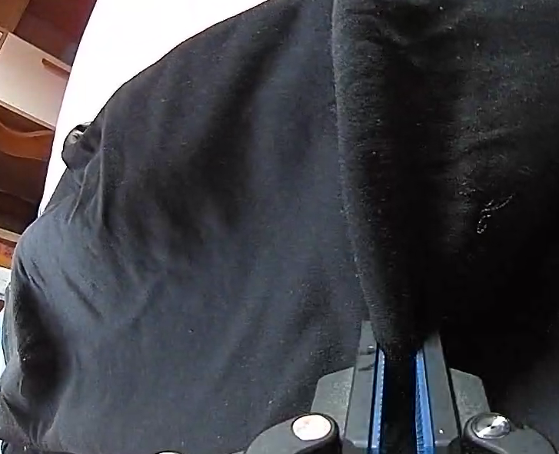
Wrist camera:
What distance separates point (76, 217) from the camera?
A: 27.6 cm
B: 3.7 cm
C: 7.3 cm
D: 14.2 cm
A
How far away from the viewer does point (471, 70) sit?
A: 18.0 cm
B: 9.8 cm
B
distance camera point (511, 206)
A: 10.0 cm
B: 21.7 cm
A
